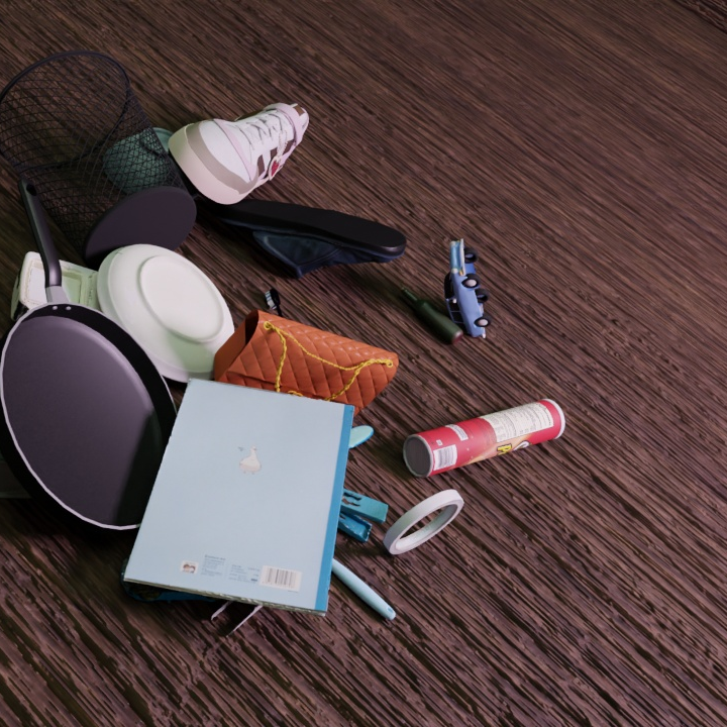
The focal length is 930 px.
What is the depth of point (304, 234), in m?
1.168
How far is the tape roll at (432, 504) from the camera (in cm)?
95.1
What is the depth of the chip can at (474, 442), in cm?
109.6
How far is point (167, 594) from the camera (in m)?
0.838
